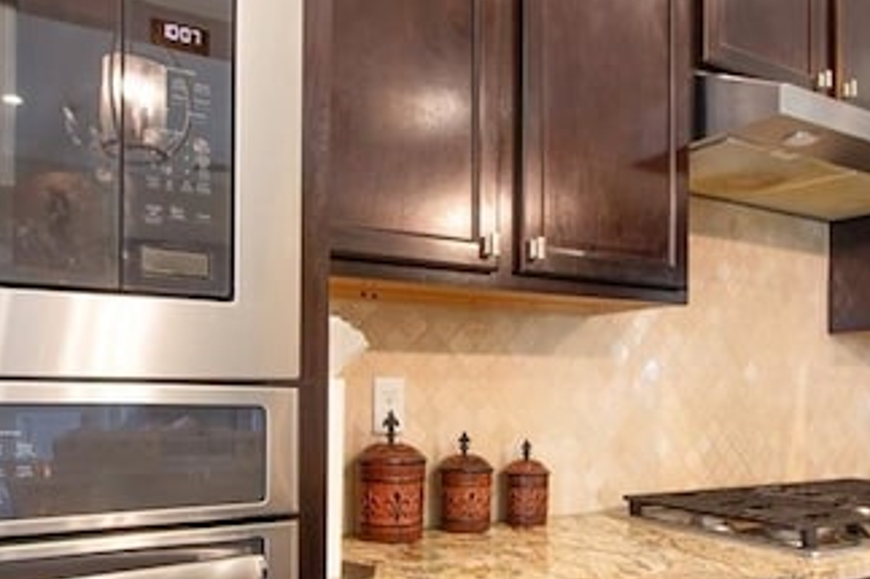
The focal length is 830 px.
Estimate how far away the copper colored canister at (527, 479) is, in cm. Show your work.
Endpoints: (527, 439), (522, 529)
Actual span ≈ 19.8 cm
Apparent span = √((527 - 522)² + (529 - 439)²) = 90 px
Depth = focal length × actual span / apparent span = 830 × 19.8 / 90 = 182.6 cm
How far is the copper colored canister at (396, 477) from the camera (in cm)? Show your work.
Endpoints: (391, 411), (391, 543)
Actual span ≈ 25.1 cm
Apparent span = 543 - 411 = 132 px
Depth = focal length × actual span / apparent span = 830 × 25.1 / 132 = 157.8 cm
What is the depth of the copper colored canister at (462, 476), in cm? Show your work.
Endpoints: (465, 431), (465, 533)
Actual span ≈ 21.3 cm
Apparent span = 533 - 431 = 102 px
Depth = focal length × actual span / apparent span = 830 × 21.3 / 102 = 173.3 cm
